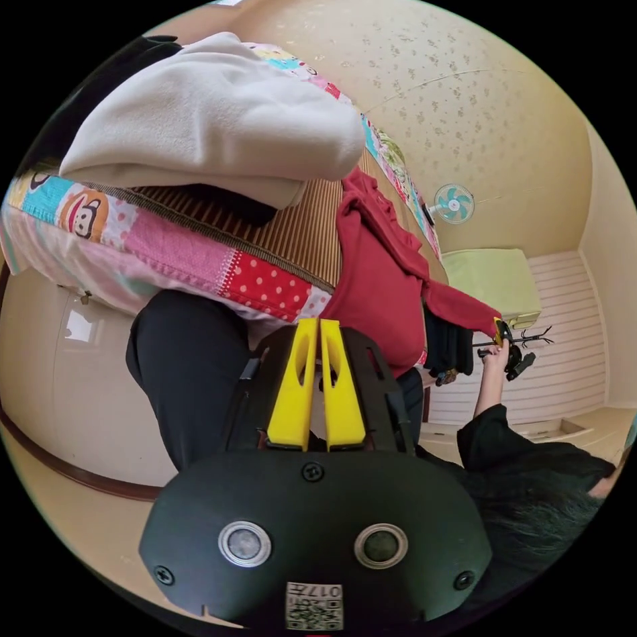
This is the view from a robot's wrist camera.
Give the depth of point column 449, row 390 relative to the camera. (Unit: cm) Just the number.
222.3
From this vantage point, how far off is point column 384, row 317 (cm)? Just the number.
39.0
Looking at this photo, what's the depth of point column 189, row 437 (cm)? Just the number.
13.9
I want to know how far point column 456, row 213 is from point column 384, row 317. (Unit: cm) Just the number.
164.9
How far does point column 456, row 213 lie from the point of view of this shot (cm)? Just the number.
124.5
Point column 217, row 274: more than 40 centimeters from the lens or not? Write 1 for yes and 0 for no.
0
